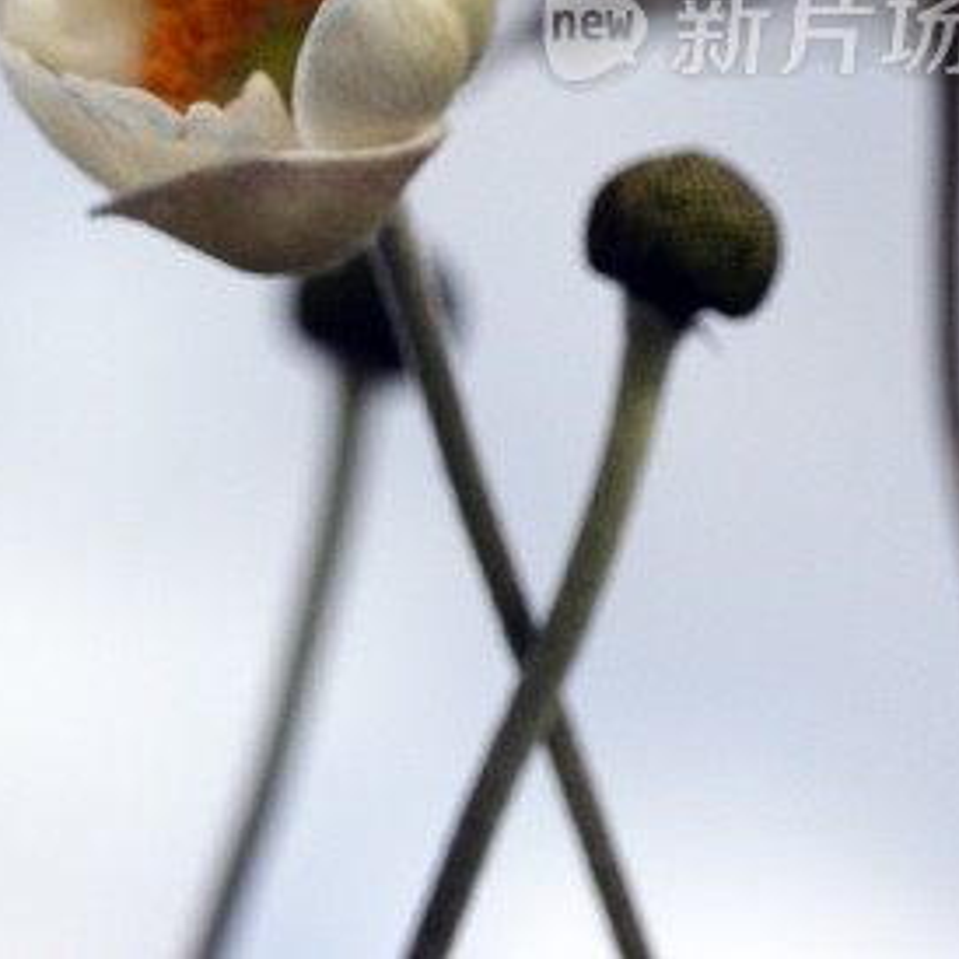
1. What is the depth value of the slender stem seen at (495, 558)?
It's roughly 26.4 cm from the lens.
